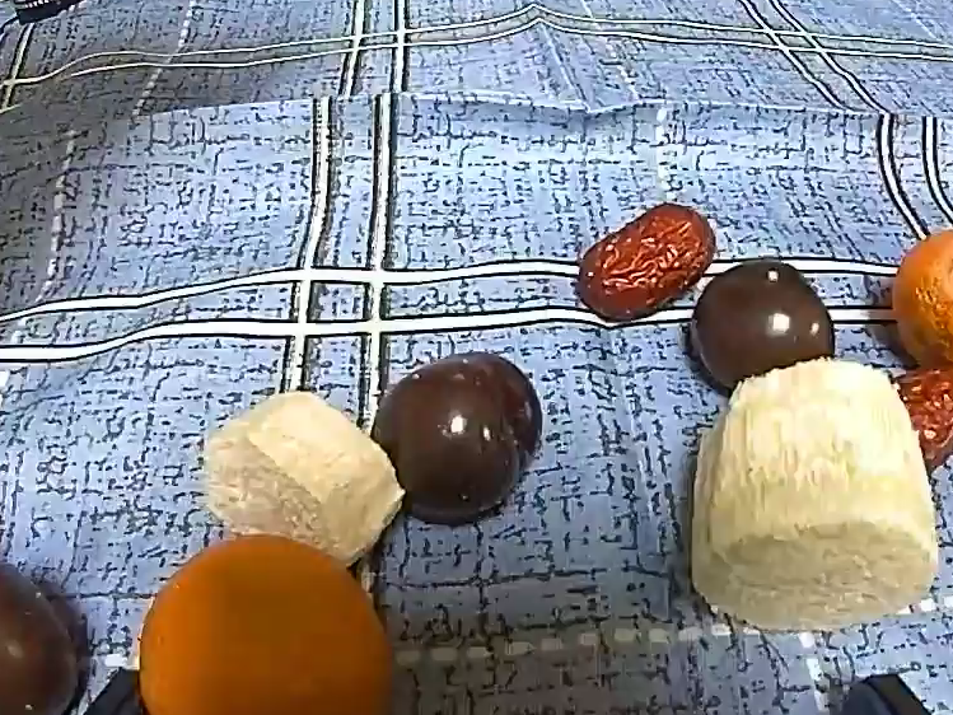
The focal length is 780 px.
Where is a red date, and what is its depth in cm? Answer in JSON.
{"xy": [645, 261], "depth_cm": 14.8}
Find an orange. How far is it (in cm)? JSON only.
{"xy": [264, 659], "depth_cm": 8.7}
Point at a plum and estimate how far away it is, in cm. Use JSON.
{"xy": [760, 325], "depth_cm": 13.3}
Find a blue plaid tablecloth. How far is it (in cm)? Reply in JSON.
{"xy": [515, 131], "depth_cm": 18.7}
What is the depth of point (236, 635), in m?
0.087
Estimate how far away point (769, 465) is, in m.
0.104
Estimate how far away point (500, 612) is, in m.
0.117
